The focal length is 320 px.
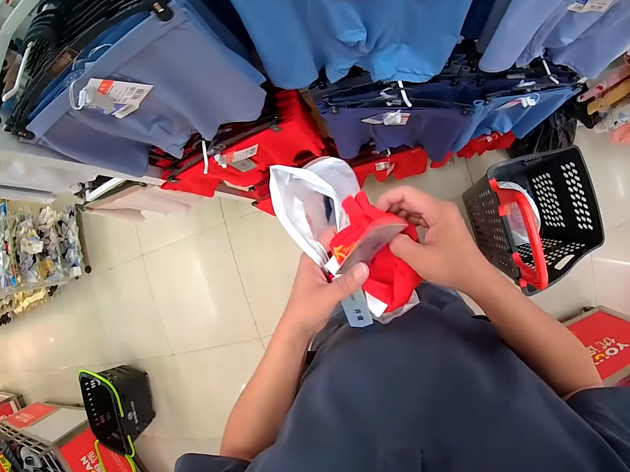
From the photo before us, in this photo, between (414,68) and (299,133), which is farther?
(299,133)

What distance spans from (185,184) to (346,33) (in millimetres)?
495

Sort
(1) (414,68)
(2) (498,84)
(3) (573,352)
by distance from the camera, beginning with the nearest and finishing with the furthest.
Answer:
(3) (573,352) < (1) (414,68) < (2) (498,84)

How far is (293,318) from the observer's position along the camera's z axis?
34.9cm

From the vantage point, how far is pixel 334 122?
2.092 ft

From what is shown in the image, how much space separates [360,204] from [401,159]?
73.0 cm

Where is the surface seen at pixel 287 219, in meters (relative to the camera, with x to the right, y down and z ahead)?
(-0.034, -0.020, 0.377)

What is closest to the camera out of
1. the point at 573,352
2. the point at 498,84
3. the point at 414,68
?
the point at 573,352

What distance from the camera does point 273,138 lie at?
2.110 feet

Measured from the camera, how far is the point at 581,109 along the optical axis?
3.210 ft

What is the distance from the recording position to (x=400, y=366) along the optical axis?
0.288 meters

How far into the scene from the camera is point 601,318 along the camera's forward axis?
926 millimetres

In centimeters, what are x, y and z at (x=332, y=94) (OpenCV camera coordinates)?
(2.7, -27.3, 56.5)

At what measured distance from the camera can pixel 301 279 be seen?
0.352 meters

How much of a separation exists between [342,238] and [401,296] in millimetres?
90

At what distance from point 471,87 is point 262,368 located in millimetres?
641

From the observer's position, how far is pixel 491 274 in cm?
27.6

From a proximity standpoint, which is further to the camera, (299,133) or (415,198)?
(299,133)

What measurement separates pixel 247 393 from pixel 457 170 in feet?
4.372

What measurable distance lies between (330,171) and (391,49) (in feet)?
0.753

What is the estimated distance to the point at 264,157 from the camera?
73.1 centimetres

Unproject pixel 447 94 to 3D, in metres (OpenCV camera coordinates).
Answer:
(0.267, -0.298, 0.564)
